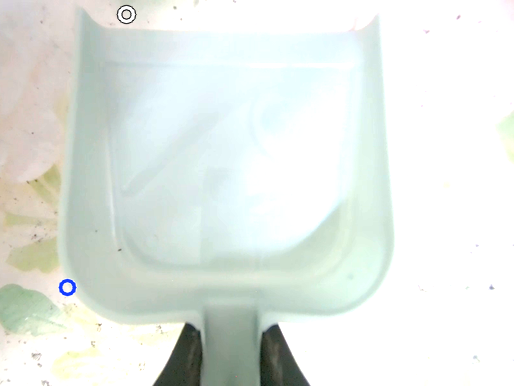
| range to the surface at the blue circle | 11.6 cm. |
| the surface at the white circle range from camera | 9.7 cm. |
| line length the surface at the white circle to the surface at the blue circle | 14.4 cm. |
